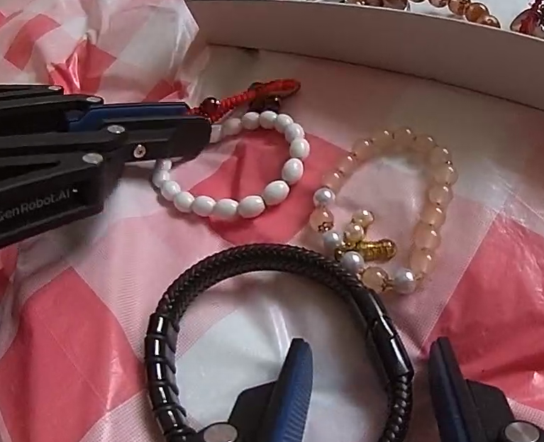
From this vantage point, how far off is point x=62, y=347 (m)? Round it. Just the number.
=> 0.12
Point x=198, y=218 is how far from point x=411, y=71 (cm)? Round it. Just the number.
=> 11
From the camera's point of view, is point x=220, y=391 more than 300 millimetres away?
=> No.
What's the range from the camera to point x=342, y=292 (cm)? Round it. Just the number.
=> 12
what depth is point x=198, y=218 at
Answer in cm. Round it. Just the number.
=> 17
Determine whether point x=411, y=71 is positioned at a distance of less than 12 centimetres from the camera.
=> No.
